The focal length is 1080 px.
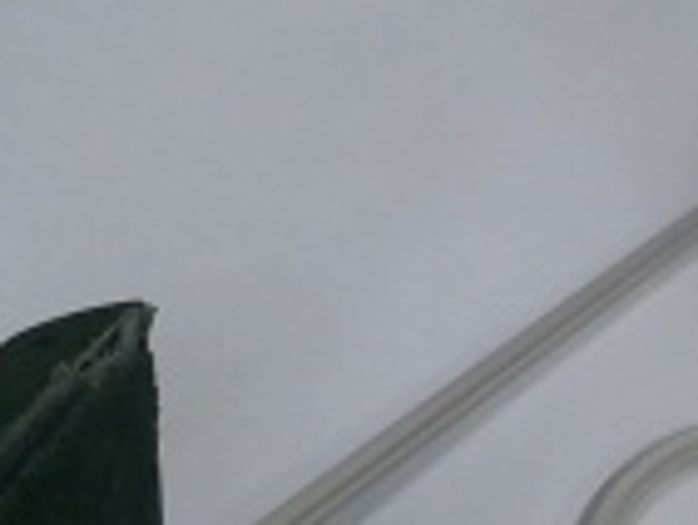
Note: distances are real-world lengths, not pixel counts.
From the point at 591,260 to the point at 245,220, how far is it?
12.4 cm

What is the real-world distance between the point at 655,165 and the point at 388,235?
0.115m

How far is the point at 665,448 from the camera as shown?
0.328 meters

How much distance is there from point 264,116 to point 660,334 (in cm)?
17.1

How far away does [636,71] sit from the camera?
1.480 ft

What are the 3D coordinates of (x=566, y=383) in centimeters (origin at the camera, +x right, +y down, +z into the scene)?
(7.2, 4.0, 34.7)

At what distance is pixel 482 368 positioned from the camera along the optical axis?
0.346 meters

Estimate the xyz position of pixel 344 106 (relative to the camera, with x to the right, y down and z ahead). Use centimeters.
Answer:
(-0.1, -6.0, 42.5)

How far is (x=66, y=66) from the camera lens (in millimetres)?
430

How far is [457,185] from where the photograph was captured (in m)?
0.401

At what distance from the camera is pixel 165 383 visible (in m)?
0.340

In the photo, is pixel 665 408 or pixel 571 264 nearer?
pixel 665 408

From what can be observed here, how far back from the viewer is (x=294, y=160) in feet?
1.328

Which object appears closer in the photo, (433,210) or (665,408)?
(665,408)

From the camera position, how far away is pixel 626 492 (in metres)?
0.318

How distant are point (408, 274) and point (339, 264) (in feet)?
0.079
